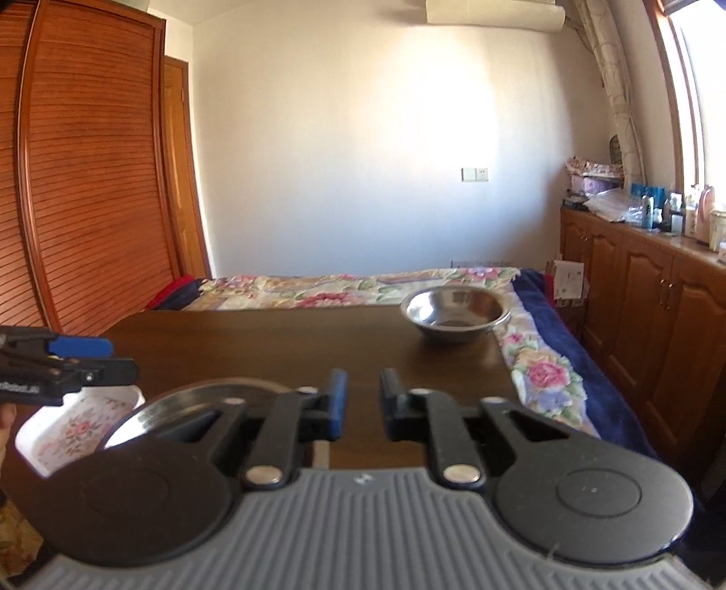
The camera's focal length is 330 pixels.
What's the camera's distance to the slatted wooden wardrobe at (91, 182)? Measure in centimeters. About 79.5 centimeters
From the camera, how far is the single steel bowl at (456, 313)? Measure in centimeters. About 39.9 centimeters
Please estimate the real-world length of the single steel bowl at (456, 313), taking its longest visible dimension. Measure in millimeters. About 120 millimeters
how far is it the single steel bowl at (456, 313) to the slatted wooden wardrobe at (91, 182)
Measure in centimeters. About 120.2 centimeters
